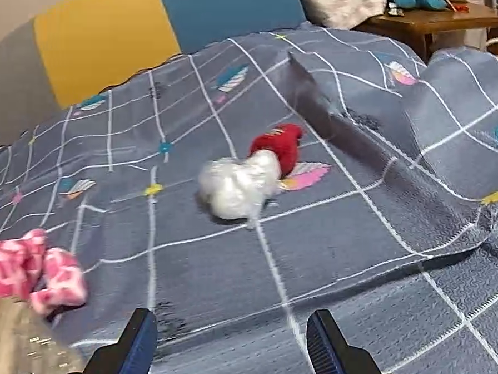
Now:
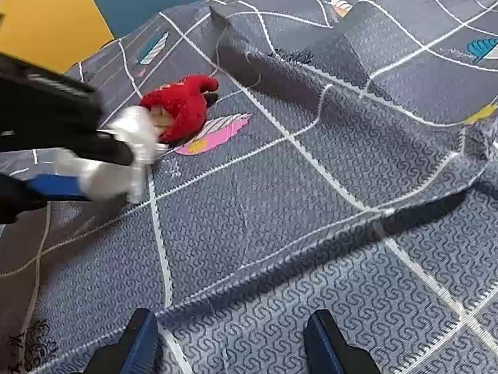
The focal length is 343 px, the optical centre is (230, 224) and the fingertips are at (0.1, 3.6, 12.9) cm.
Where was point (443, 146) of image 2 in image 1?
[465, 218]
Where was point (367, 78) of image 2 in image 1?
[418, 153]
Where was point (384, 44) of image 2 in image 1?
[434, 123]
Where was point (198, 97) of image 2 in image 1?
[294, 145]
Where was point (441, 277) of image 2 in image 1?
[453, 298]
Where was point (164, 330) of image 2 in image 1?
[278, 317]
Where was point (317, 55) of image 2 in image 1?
[384, 127]
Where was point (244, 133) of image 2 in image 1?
[325, 180]
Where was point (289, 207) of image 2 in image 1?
[364, 243]
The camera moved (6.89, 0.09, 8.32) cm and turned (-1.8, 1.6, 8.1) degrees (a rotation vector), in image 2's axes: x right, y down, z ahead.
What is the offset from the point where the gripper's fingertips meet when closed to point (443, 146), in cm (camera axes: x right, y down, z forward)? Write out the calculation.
In image 1: (465, 218)
Lens distortion: noticeable, but triangulation still works here
With the camera's turn undone = (465, 218) rotated by (1.8, -1.6, -8.1) degrees = (448, 176)
Parallax in y = 176 - 146 = 30 px
Pixels from centre = 176 - 224 = -48 px
Depth = (focal length * move down - pixels from centre * move ahead) / parallax = (343 * 0.09 - (-48) * 8.32) / 30 = (30.87 - (-399.36)) / 30 = 430.23 / 30 = 14.3 cm
Right of the camera: about 10.6 cm
Down from the camera: about -3.9 cm
Offset = (right, down, depth) - fingertips = (10.6, -3.9, 14.3) - (0.1, 3.6, 12.9) = (10.5, -7.5, 1.4) cm
Between the fingers? no
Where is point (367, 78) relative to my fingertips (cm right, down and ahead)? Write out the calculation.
In image 1: (418, 153)
Lens distortion: noticeable, but triangulation still works here
With the camera's turn undone = (418, 153) rotated by (1.8, -1.6, -8.1) degrees = (395, 118)
Parallax in y = 118 - 78 = 40 px
Pixels from centre = 118 - 224 = -106 px
Depth = (focal length * move down - pixels from centre * move ahead) / parallax = (343 * 0.09 - (-106) * 8.32) / 40 = (30.87 - (-881.92)) / 40 = 912.79 / 40 = 22.8 cm
Right of the camera: about 10.4 cm
Down from the camera: about -11.1 cm
Offset = (right, down, depth) - fingertips = (10.4, -11.1, 22.8) - (0.1, 3.6, 12.9) = (10.3, -14.7, 9.9) cm
Between the fingers? no
